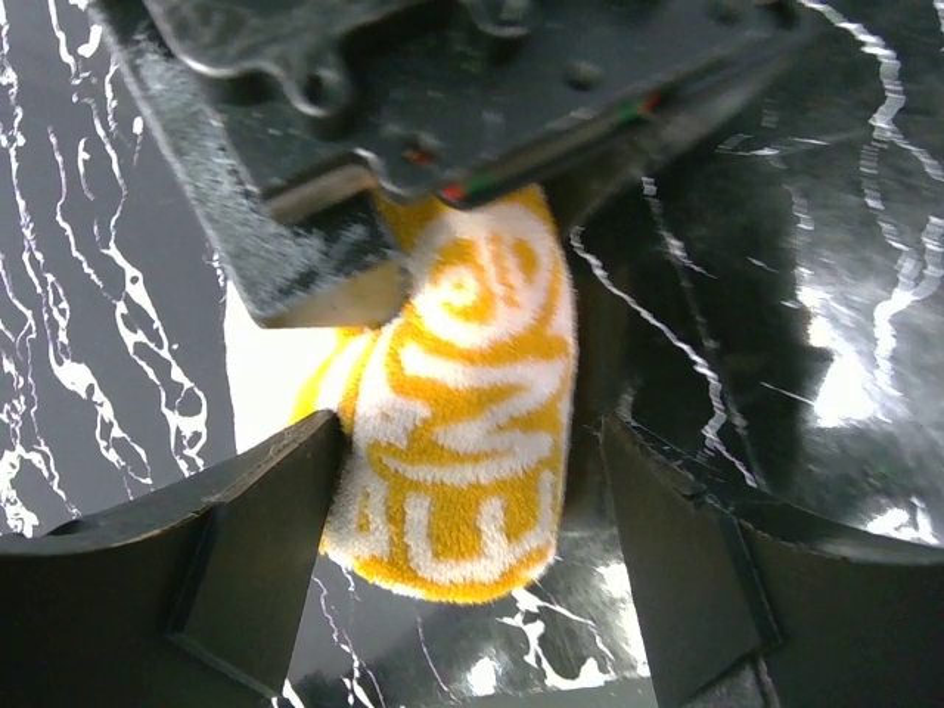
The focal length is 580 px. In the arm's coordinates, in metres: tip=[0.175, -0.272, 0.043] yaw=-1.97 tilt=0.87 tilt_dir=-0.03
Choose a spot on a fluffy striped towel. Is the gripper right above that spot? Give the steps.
Fluffy striped towel: at (450, 397)
Where the gripper would land: (466, 433)
Error right in the image ≈ 0.003 m
Error up in the image ≈ 0.012 m
Image right, in the arm's axes = (cos(yaw), sin(yaw)) = (cos(-1.97), sin(-1.97)) = (-0.389, -0.921)
Image up, in the arm's axes = (-sin(yaw), cos(yaw)) = (0.921, -0.389)
Move = error right × image right + error up × image up = 0.003 × (-0.389, -0.921) + 0.012 × (0.921, -0.389) = (0.010, -0.007) m
Target = tip + move = (0.175, -0.272) + (0.010, -0.007) = (0.185, -0.279) m
Distance to move = √(0.010² + (-0.007)²) = 0.012 m
Lined up (within 0.02 m)? 0.012 < 0.02, so yes
